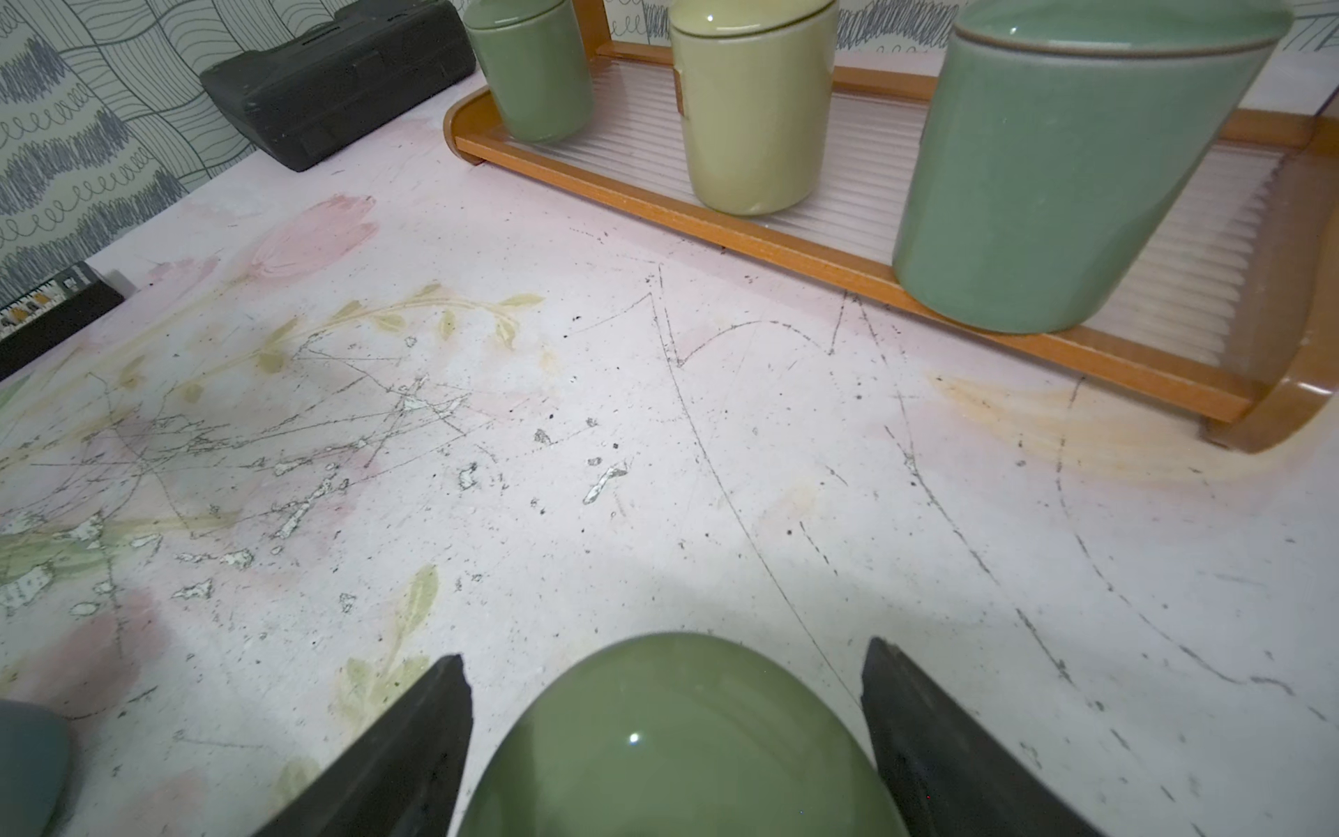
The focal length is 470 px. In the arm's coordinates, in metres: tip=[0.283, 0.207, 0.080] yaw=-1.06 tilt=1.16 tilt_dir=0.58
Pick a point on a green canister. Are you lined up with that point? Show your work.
Green canister: pixel (523, 33)
Where the gripper would land if it went straight down: (700, 730)
Offset right in the picture ≈ -0.089 m
Offset up in the picture ≈ 0.347 m
Picture right, in the arm's axes = (cos(yaw), sin(yaw)) = (cos(-1.06), sin(-1.06)) = (0.489, -0.872)
Picture up, in the arm's axes = (-sin(yaw), cos(yaw)) = (0.872, 0.489)
Move = offset right × picture right + offset up × picture up = -0.089 × (0.489, -0.872) + 0.347 × (0.872, 0.489) = (0.259, 0.247) m
New position = tip + move = (0.283, 0.207) + (0.259, 0.247) = (0.542, 0.454) m
Distance to move = √(0.259² + 0.247²) = 0.358 m
Lined up (within 0.02 m)? 0.358 ≥ 0.02, so no
